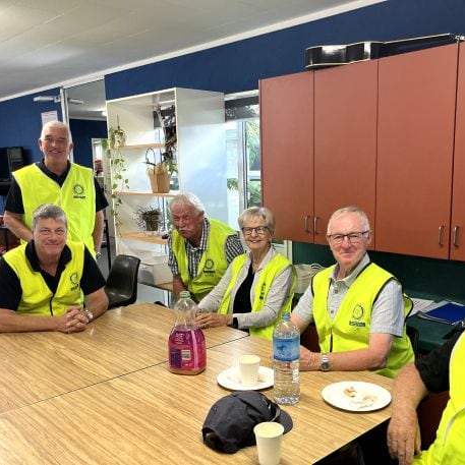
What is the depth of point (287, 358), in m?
1.596
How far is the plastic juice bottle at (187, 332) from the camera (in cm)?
179.5
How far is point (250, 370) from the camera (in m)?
1.674
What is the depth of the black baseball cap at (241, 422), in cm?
134.2
